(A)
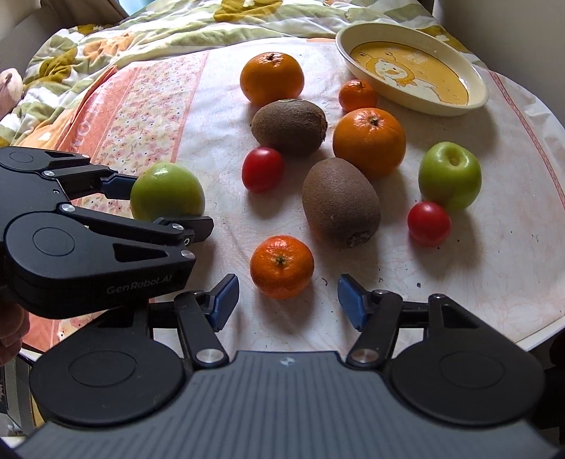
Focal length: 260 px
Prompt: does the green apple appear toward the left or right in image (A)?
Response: left

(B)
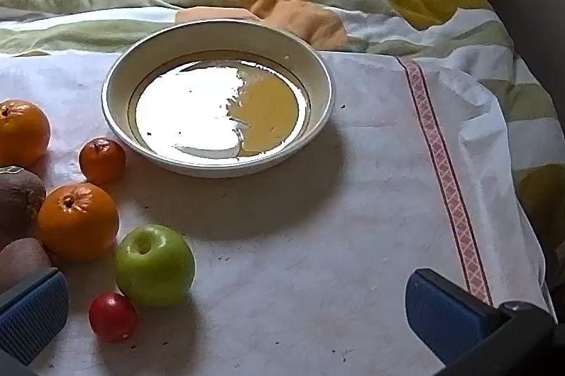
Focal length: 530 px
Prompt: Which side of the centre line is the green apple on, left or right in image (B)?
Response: left

